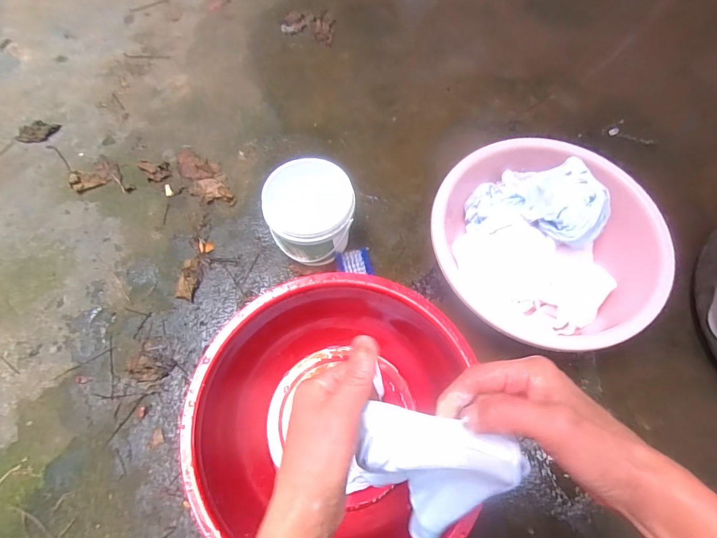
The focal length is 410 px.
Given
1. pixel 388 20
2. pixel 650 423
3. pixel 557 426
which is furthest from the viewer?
pixel 388 20

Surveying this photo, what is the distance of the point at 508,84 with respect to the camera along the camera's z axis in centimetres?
79.2

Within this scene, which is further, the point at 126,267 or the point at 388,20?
the point at 388,20

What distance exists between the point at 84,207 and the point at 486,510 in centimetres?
77.4

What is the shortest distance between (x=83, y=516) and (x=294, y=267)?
1.406ft

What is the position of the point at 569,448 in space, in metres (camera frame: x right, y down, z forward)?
(0.120, 0.102, 0.233)

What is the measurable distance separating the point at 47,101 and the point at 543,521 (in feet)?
3.55

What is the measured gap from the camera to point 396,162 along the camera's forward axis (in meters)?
0.75

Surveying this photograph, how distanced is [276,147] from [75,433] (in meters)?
0.54

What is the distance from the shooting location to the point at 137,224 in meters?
0.69

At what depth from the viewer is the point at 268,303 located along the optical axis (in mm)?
529

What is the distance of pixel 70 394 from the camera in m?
0.59

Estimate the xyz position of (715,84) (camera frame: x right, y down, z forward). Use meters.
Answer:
(0.695, -0.358, 0.796)

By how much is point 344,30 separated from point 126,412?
81.4cm

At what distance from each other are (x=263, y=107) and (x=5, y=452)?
26.42 inches

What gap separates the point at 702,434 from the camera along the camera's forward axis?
56.2cm

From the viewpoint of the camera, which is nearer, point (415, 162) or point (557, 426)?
point (557, 426)

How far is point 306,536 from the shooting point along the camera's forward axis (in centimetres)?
24.8

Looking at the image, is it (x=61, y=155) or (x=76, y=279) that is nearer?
(x=76, y=279)

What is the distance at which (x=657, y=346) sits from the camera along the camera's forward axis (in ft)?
1.98

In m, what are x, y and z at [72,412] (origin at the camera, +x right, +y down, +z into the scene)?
(-0.403, 0.202, 0.576)

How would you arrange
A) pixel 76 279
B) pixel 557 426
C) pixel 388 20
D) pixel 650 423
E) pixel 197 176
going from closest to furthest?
pixel 557 426
pixel 650 423
pixel 76 279
pixel 197 176
pixel 388 20

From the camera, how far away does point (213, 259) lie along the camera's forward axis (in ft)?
2.18
